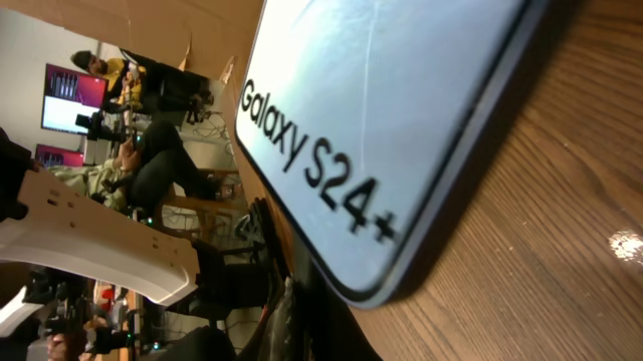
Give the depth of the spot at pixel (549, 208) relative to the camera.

Roughly 23.9 cm.

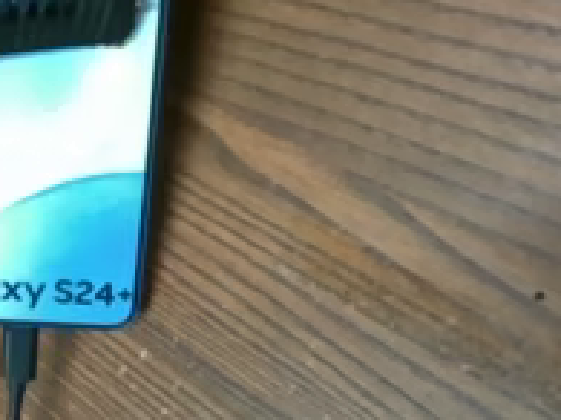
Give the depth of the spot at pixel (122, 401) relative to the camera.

Roughly 31.0 cm.

